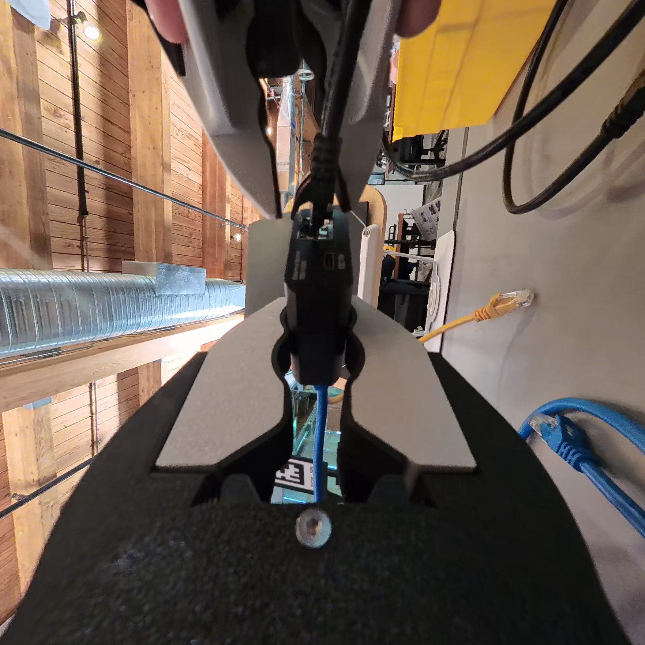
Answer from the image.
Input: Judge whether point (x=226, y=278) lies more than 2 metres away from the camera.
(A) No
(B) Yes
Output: (B)
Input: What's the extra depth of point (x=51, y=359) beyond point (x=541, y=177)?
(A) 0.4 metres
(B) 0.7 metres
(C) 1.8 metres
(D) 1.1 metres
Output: (C)
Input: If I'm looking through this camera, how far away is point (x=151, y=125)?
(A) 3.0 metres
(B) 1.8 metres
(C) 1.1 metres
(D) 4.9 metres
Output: (A)
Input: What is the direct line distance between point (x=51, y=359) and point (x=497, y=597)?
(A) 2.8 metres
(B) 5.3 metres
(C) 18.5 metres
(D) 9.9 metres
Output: (A)
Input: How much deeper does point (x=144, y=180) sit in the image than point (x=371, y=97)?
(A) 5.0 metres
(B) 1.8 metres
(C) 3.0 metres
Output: (C)
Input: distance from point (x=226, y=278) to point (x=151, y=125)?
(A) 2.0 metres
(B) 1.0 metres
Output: (A)
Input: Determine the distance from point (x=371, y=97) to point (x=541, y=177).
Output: 0.2 metres
